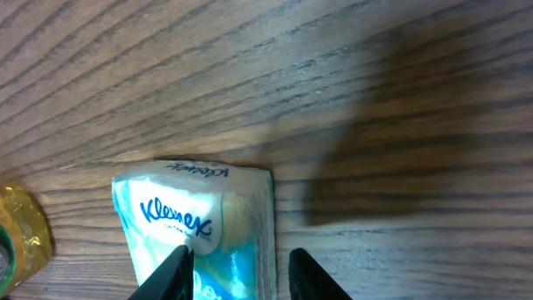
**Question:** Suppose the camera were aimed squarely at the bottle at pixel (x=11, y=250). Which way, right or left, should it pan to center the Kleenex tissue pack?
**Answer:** Right

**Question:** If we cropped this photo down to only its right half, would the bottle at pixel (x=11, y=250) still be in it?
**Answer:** No

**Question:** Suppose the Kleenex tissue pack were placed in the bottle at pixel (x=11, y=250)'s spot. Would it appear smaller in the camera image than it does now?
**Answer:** Yes

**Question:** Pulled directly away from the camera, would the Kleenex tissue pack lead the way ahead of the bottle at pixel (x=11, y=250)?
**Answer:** No

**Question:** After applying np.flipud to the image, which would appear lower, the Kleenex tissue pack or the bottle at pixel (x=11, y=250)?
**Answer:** The Kleenex tissue pack

